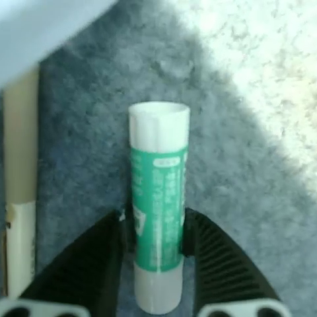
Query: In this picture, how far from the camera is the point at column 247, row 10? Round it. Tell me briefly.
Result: Somewhere near 9 cm.
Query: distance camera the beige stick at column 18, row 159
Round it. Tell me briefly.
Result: Maybe 11 cm.
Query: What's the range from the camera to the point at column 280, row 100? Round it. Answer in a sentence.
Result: The depth is 10 cm.
